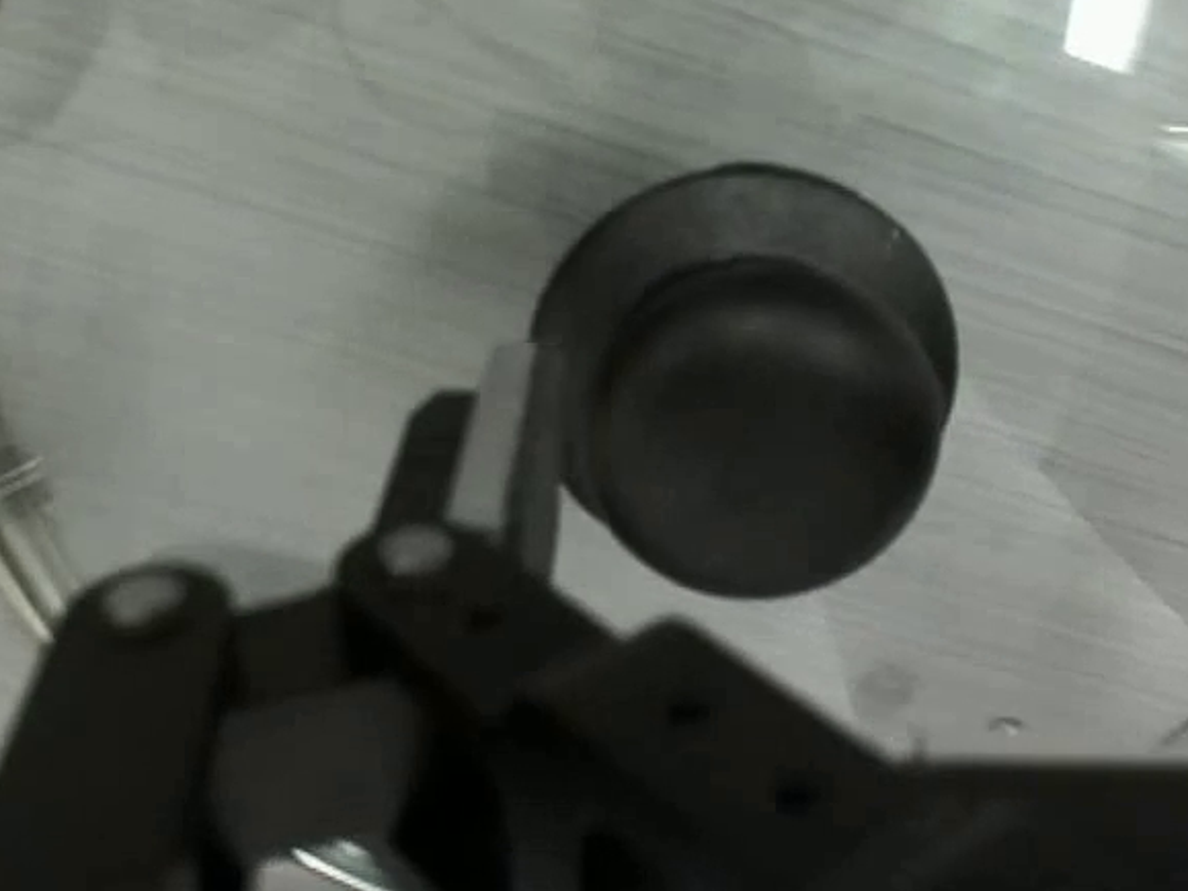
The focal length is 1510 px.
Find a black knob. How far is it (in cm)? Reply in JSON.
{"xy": [745, 333], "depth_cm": 17.5}
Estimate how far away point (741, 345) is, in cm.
17.5
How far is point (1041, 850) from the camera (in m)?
0.079
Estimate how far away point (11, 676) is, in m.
0.259
